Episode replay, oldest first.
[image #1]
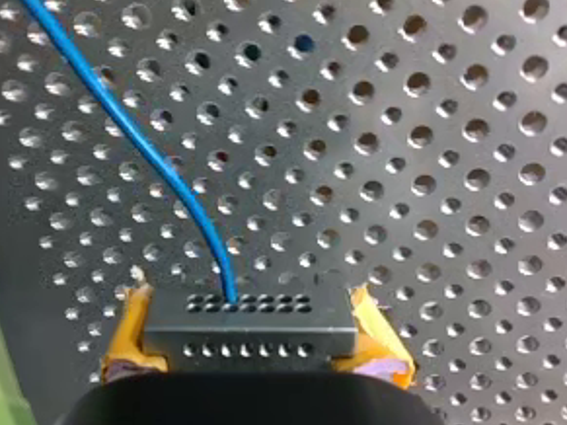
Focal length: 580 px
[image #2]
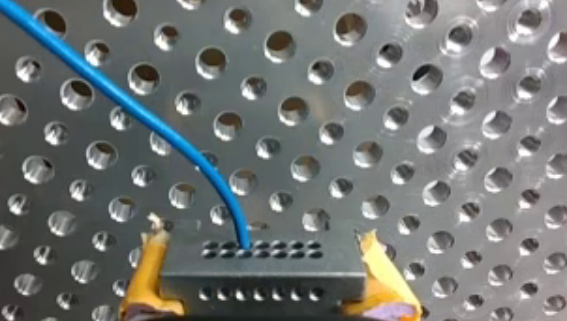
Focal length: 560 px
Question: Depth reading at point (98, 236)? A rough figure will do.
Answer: It's about 0.18 metres away.

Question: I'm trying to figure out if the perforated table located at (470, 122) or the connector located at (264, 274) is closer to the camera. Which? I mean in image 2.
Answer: That's the connector.

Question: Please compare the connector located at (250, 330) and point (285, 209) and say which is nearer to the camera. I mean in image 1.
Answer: I'd say the connector located at (250, 330).

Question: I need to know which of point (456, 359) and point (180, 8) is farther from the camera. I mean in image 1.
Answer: That's point (456, 359).

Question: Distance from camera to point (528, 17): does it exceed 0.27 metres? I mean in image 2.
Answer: No.

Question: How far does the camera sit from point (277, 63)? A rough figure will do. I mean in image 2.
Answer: 0.16 metres.

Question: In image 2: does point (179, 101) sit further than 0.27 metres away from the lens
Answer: No.

